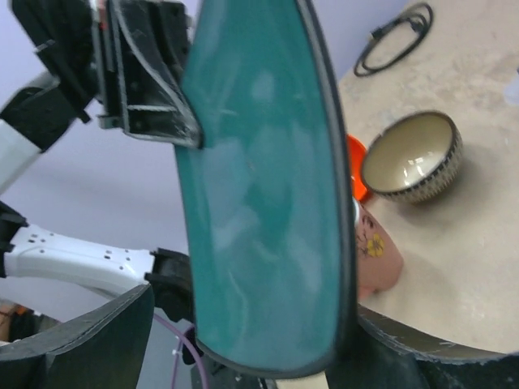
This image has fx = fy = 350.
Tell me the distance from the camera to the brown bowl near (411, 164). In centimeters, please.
43.2 centimetres.
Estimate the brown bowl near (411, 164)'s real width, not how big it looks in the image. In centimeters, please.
10.9 centimetres.
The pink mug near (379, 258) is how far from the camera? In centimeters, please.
34.8 centimetres.
